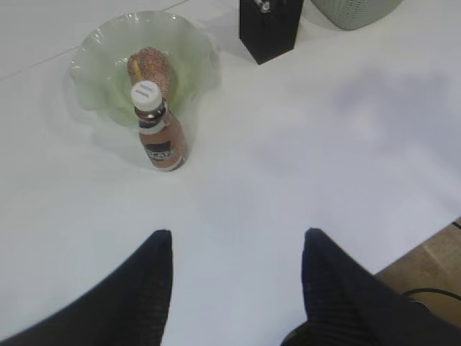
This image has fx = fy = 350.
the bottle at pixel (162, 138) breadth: 1.9 inches
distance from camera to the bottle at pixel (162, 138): 17.6 inches
